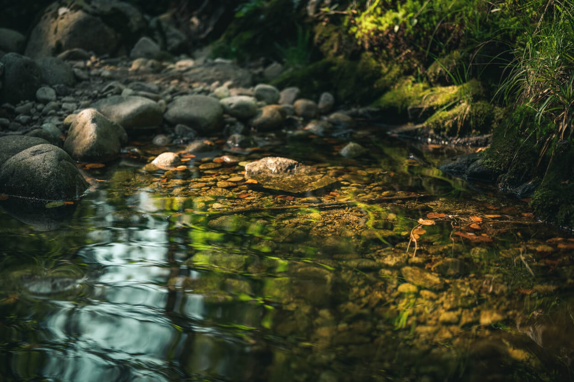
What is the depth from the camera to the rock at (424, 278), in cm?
203.9
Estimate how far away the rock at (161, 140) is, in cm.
485.9
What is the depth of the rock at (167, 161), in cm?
401.2
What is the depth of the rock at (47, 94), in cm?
524.2
